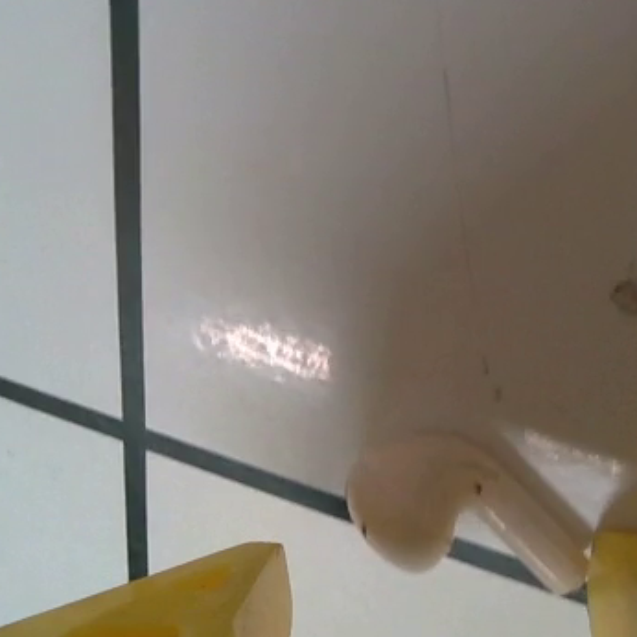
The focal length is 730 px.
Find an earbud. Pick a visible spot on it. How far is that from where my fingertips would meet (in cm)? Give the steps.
Where the fingertips would meet: pixel (437, 576), depth ≈ 9.3 cm
Earbud: pixel (411, 488), depth ≈ 9.1 cm
Forward = object depth − fingertip depth = 9.1 − 9.3 = -0.2 cm
Right of the fingertips ≈ -0.3 cm
Down from the fingertips ≈ -1.2 cm
Straight-line distance = √(forward² + right² + down²) = √((-0.2)² + (-0.3)² + (-1.2)²) = 1.3 cm
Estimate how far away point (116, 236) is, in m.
0.095
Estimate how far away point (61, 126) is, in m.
0.091
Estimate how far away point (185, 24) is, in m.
0.081
